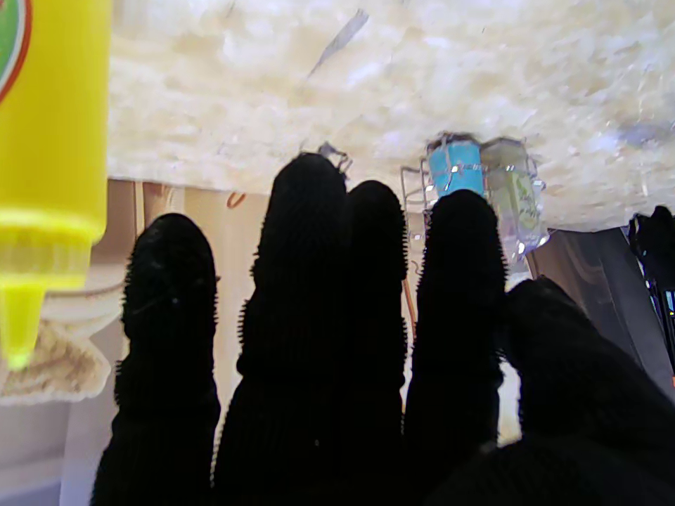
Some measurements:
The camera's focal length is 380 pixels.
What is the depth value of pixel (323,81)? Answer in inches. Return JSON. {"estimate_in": 10.0}
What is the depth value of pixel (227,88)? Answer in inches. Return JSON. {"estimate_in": 10.1}
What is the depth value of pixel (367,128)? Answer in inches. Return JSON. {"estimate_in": 12.6}
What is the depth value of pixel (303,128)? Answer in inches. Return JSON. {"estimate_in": 12.4}
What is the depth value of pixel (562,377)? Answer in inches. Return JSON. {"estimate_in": 2.8}
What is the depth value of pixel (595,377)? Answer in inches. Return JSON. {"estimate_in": 2.7}
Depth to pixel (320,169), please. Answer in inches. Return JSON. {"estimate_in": 3.4}
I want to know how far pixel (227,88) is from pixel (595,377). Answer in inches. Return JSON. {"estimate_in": 10.2}
